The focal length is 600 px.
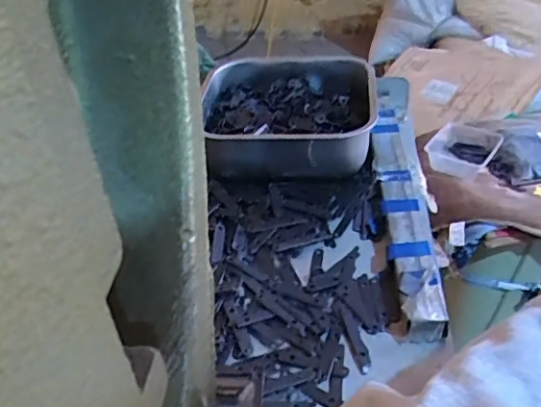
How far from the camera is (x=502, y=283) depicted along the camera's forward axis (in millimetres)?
1039

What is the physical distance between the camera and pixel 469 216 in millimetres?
985

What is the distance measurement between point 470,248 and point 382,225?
54.7 cm

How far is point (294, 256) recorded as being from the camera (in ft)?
1.62

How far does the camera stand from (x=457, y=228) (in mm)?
982

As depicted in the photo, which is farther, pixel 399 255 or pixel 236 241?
pixel 236 241

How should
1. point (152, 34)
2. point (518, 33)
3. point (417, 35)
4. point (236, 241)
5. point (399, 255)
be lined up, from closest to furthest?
point (152, 34)
point (399, 255)
point (236, 241)
point (518, 33)
point (417, 35)

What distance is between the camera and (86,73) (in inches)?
5.76

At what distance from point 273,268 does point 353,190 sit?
130 mm

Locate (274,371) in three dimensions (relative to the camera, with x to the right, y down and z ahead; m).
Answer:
(0.003, 0.115, 0.408)

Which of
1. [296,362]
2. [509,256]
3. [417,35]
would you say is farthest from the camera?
[417,35]

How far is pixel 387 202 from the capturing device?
20.06 inches

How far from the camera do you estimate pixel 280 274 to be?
18.92 inches

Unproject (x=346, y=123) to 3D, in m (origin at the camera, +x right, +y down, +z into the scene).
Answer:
(0.078, -0.082, 0.608)

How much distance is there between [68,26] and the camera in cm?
14.3

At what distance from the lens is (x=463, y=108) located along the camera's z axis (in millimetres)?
1943

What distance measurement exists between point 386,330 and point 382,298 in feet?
0.09

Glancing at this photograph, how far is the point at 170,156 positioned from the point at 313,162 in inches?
15.85

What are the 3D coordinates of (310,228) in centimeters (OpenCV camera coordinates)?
(3.5, 2.2, 52.0)

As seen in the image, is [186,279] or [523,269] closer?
[186,279]

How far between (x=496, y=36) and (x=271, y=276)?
1915 millimetres

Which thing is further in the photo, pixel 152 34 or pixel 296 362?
pixel 296 362
